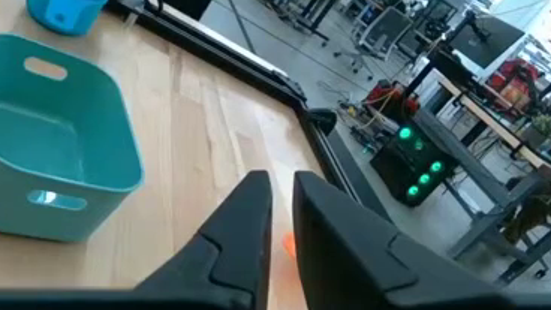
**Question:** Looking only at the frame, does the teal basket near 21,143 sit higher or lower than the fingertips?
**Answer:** The teal basket near 21,143 is higher in the frame.

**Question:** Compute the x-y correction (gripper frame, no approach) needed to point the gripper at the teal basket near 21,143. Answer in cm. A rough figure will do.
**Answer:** You'd move 17 cm left and 9 cm down.

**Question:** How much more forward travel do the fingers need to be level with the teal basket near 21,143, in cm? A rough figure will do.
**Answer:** 23 cm.

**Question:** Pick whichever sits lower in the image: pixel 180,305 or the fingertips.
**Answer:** Pixel 180,305 is lower in the image.

